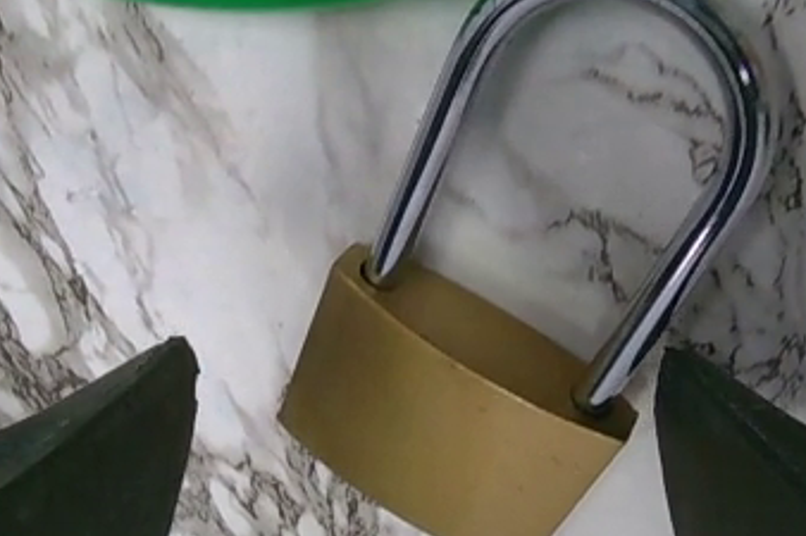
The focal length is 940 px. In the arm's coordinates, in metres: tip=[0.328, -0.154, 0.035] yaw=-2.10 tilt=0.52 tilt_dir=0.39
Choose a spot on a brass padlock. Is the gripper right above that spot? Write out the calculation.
Brass padlock: at (430, 399)
Going straight down, the gripper lands at: (444, 350)
Offset right in the image ≈ -0.002 m
Offset up in the image ≈ -0.009 m
Image right, in the arm's axes = (cos(yaw), sin(yaw)) = (cos(-2.10), sin(-2.10)) = (-0.505, -0.863)
Image up, in the arm's axes = (-sin(yaw), cos(yaw)) = (0.863, -0.505)
Move = offset right × image right + offset up × image up = -0.002 × (-0.505, -0.863) + (-0.009) × (0.863, -0.505) = (-0.007, 0.006) m
New position = tip + move = (0.328, -0.154) + (-0.007, 0.006) = (0.321, -0.148) m
Distance to move = √((-0.007)² + 0.006²) = 0.009 m
Lined up (within 0.02 m)? 0.009 < 0.02, so yes
